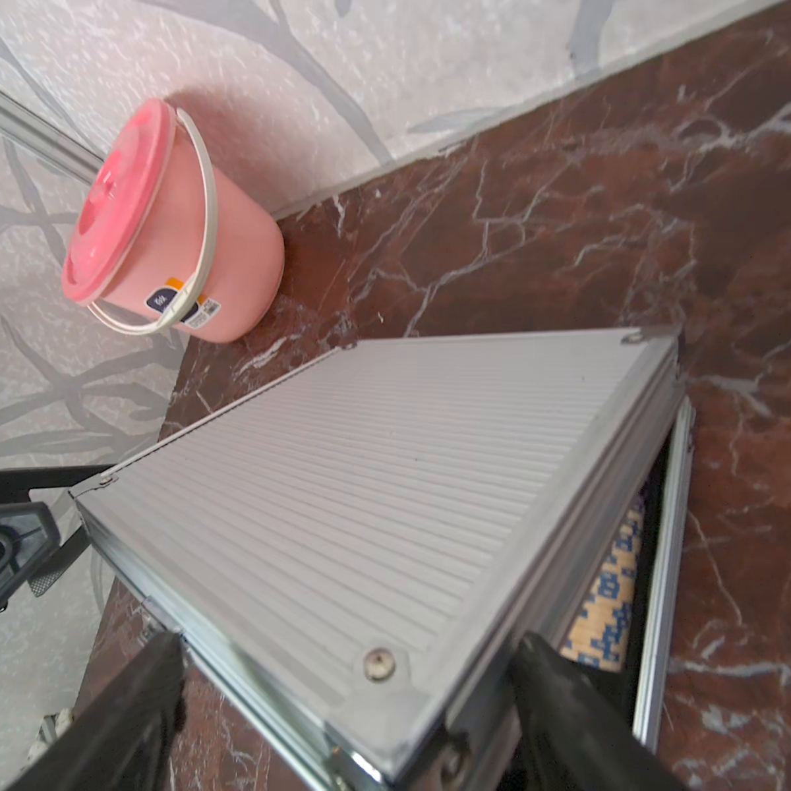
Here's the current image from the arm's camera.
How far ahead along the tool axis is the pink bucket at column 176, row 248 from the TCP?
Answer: 38.8 cm
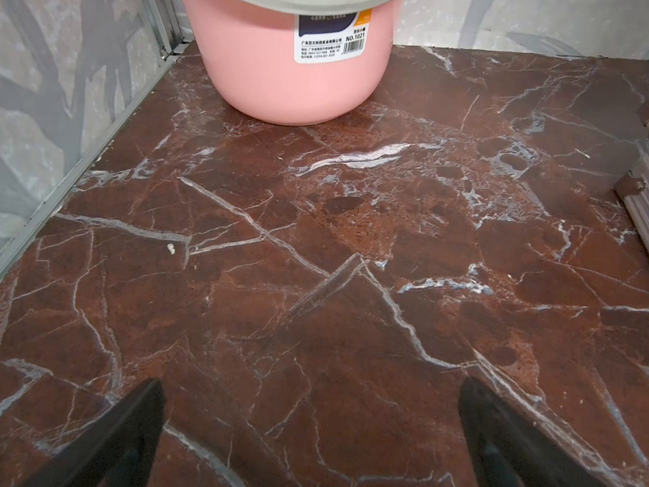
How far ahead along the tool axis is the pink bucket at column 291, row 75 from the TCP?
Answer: 17.4 cm
